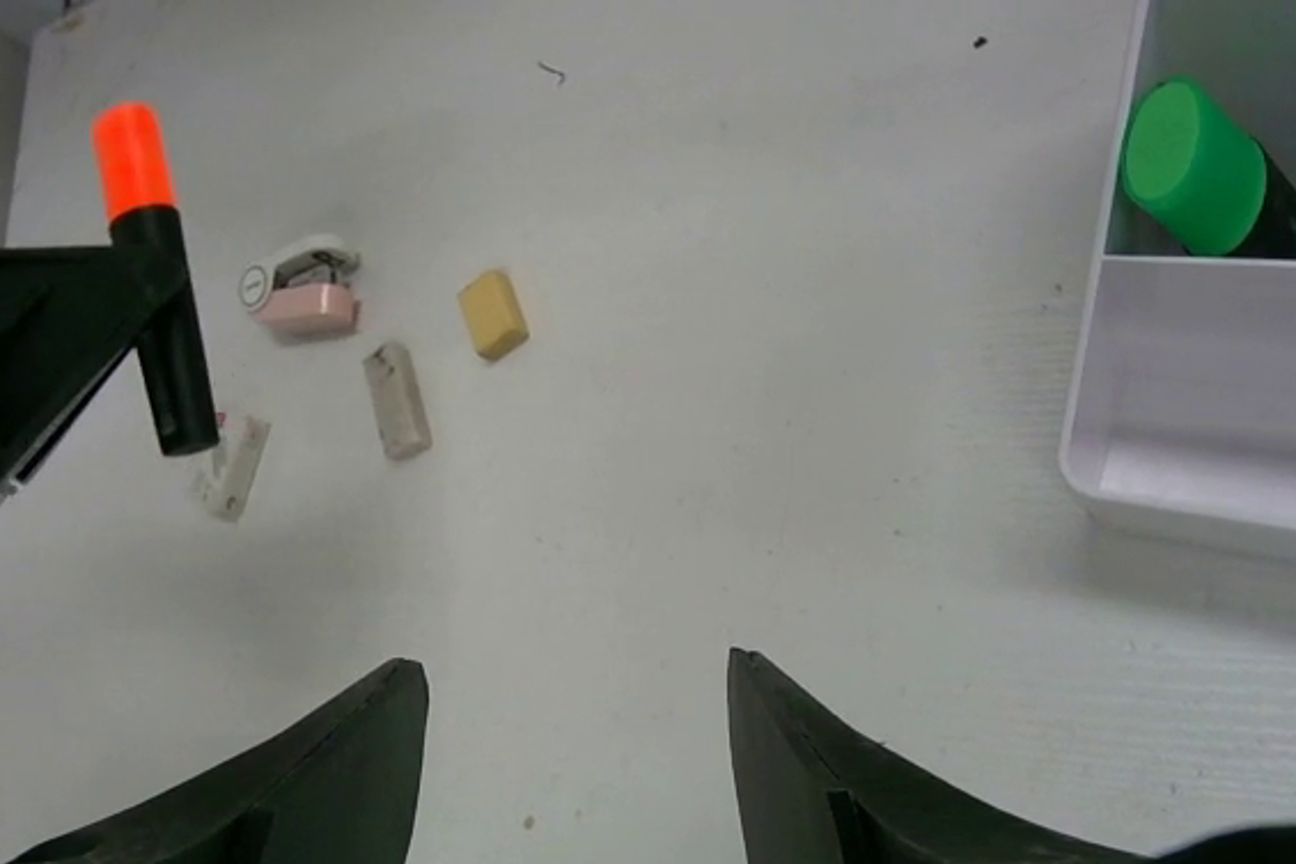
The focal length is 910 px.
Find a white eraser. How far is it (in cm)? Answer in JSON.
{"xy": [402, 422], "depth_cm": 41.4}
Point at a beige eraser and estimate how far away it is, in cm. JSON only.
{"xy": [489, 303], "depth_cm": 38.9}
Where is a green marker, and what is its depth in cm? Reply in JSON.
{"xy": [1207, 182], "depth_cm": 17.6}
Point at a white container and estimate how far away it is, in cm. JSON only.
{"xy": [1203, 411], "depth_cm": 25.3}
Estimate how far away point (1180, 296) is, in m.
0.196
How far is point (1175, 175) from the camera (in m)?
0.174
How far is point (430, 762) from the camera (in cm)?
39.7
